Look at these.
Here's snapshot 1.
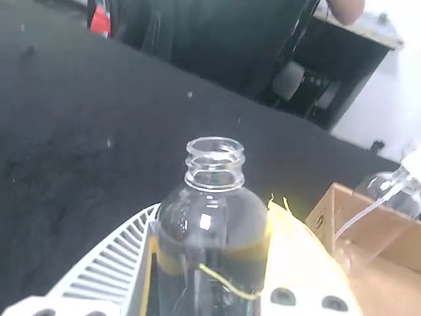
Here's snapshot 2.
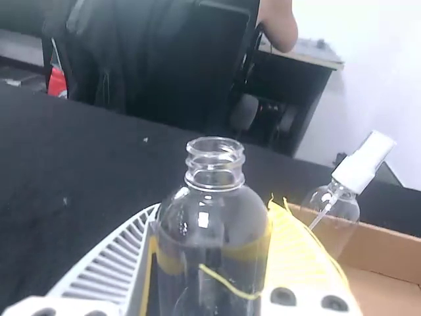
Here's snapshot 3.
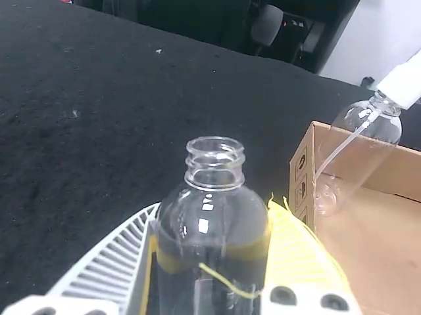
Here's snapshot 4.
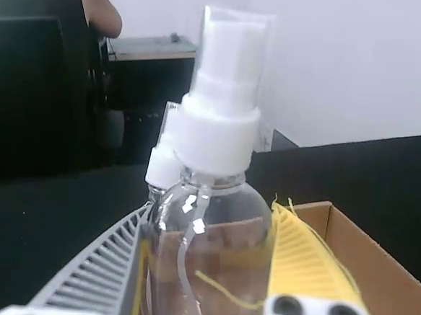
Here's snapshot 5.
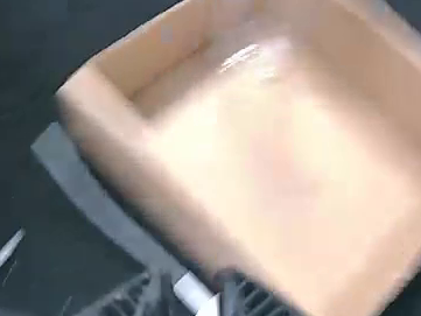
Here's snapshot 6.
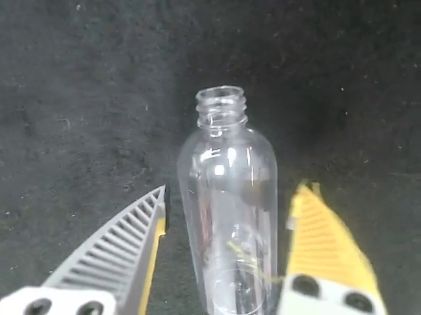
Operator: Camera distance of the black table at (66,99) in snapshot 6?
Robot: 13.6 centimeters
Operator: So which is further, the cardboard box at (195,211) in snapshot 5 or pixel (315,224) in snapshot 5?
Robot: pixel (315,224) in snapshot 5
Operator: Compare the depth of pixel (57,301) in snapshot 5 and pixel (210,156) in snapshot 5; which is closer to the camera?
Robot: pixel (57,301) in snapshot 5
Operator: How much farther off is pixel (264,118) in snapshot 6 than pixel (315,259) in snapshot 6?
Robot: 5.3 centimeters
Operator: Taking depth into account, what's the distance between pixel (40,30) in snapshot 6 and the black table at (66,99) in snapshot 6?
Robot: 3.0 centimeters
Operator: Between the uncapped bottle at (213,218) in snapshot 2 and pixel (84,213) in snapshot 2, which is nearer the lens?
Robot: the uncapped bottle at (213,218) in snapshot 2
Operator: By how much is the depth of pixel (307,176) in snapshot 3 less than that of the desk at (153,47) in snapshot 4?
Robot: 124.4 centimeters
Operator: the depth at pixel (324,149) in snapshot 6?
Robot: 14.7 centimeters
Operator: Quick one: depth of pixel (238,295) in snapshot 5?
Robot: 11.4 centimeters
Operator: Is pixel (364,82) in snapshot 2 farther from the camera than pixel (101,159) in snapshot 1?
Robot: yes
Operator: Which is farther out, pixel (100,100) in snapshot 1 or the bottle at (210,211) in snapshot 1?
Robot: pixel (100,100) in snapshot 1
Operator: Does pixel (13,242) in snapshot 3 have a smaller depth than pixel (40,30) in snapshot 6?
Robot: no
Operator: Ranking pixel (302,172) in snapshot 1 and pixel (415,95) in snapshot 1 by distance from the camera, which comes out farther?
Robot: pixel (415,95) in snapshot 1
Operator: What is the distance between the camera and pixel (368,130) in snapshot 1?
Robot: 152.8 centimeters
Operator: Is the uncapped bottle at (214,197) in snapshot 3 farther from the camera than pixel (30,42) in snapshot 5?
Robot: no
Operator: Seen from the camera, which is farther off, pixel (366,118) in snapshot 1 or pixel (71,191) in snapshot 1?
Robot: pixel (366,118) in snapshot 1
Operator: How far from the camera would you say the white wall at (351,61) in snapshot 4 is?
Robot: 95.0 centimeters
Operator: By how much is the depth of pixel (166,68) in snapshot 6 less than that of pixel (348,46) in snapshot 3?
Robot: 135.8 centimeters
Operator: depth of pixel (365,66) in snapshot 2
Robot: 142.0 centimeters
